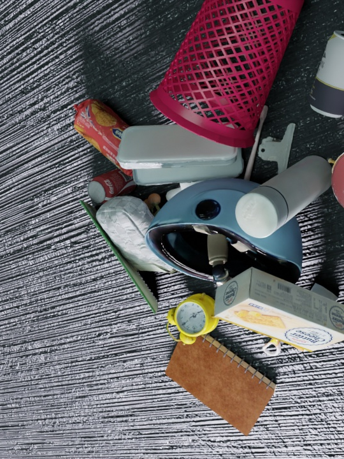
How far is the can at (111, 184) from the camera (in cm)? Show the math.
Endpoints: (88, 196), (131, 178)
True size ≈ 9.1 cm
Size in pixels = √((131 - 88)² + (196 - 178)²) = 47 px
Focal length ≈ 580 px
Depth = focal length × true size / size in pixels = 580 × 9.1 / 47 = 112.3 cm
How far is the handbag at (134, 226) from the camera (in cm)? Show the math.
Endpoints: (112, 197), (162, 272)
True size ≈ 17.0 cm
Size in pixels = √((162 - 112)² + (272 - 197)²) = 90 px
Depth = focal length × true size / size in pixels = 580 × 17.0 / 90 = 109.6 cm
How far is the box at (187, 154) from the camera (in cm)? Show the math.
Endpoints: (116, 157), (240, 151)
True size ≈ 21.9 cm
Size in pixels = √((240 - 116)² + (157 - 151)²) = 124 px
Depth = focal length × true size / size in pixels = 580 × 21.9 / 124 = 102.4 cm
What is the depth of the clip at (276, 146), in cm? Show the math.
Endpoints: (289, 123), (279, 173)
True size ≈ 8.5 cm
Size in pixels = √((289 - 279)² + (173 - 123)²) = 51 px
Depth = focal length × true size / size in pixels = 580 × 8.5 / 51 = 96.7 cm
